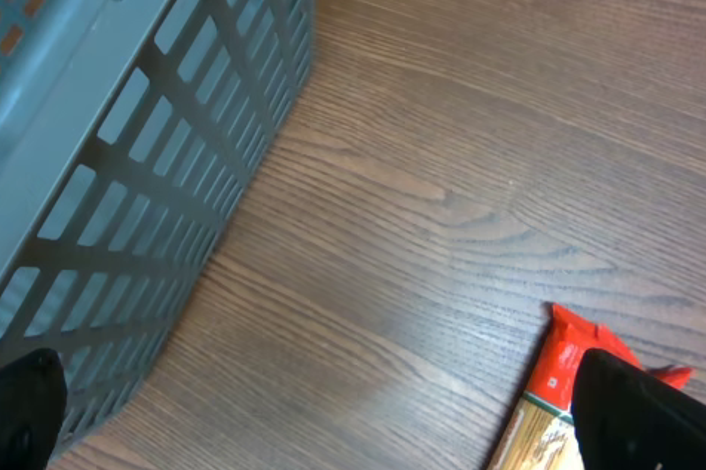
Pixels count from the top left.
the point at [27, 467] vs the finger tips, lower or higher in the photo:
lower
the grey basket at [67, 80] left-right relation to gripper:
left
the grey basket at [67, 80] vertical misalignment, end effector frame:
up by 4.4 cm
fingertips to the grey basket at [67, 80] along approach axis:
6.9 cm
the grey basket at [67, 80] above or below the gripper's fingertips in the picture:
above
